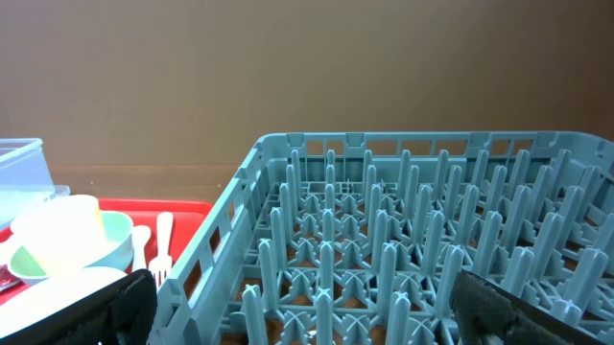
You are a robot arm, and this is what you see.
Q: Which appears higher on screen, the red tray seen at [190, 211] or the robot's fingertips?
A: The red tray seen at [190, 211] is higher in the picture.
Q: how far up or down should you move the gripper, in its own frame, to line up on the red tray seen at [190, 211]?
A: Move 18.5 centimeters down.
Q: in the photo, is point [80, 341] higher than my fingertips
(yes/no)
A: No.
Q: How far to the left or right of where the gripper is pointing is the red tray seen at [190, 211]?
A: Probably 17.9 centimeters left.
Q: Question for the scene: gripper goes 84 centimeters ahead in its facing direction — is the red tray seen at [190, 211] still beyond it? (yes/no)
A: no
